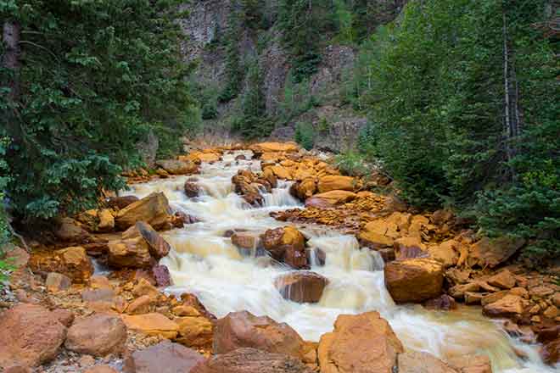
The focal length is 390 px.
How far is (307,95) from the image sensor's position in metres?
36.5

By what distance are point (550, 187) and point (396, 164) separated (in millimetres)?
4545

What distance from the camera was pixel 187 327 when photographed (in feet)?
16.2

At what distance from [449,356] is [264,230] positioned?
5.61m

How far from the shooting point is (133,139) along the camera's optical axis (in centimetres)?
768

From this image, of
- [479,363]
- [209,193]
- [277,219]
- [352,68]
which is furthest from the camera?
[352,68]

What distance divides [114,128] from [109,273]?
8.36 feet

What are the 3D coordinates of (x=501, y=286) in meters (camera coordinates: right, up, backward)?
(3.87, -1.74, -6.86)

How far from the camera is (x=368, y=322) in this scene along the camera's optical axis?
4391mm

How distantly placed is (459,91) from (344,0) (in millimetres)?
40541

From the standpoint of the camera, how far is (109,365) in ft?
12.4

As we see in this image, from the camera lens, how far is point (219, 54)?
5469 centimetres

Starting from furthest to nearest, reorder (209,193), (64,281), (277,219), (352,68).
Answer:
1. (352,68)
2. (209,193)
3. (277,219)
4. (64,281)

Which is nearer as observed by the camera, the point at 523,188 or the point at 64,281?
the point at 64,281

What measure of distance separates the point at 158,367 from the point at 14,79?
5.24 metres

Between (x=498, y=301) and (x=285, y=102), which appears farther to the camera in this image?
(x=285, y=102)

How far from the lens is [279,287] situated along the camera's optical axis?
736cm

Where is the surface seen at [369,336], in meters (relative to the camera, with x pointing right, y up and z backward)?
(0.95, -1.59, -4.16)

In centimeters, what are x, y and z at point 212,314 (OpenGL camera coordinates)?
(-105, -200, -611)

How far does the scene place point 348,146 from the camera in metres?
25.2

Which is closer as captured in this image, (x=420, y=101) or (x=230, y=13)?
(x=420, y=101)

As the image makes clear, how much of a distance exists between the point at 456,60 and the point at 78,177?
9.97 meters

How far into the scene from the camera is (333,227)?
10.5 meters
